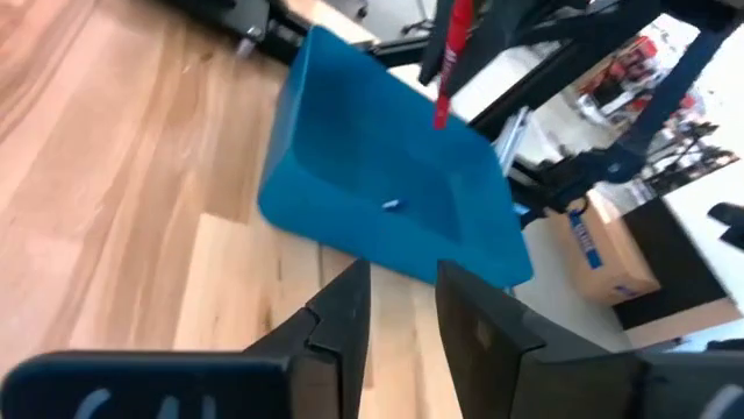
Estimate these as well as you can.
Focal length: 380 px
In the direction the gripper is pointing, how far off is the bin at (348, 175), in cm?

Something like 25 centimeters.

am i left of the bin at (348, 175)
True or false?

False.

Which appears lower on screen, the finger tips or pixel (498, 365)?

Pixel (498, 365) is lower in the photo.

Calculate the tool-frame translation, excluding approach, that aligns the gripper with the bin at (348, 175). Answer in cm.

Move 4 centimeters left and 3 centimeters down.

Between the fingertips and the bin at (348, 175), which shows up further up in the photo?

In the photo, the bin at (348, 175) appears further up.

